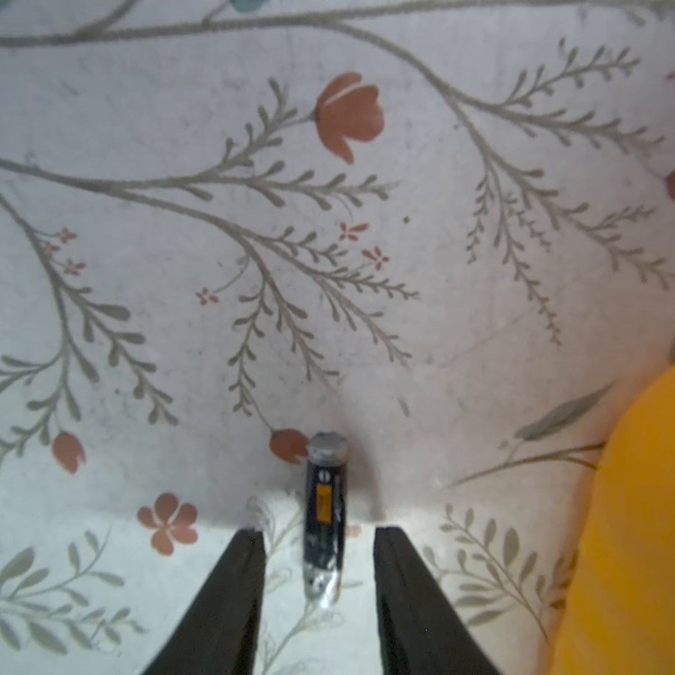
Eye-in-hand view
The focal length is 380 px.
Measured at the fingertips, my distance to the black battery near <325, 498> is 1.2 cm.
